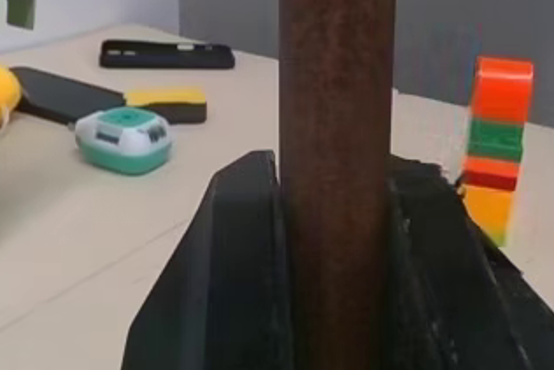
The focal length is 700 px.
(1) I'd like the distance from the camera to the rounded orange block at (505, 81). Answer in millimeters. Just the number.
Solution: 396
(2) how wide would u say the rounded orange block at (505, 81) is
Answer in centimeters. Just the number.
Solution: 3.1
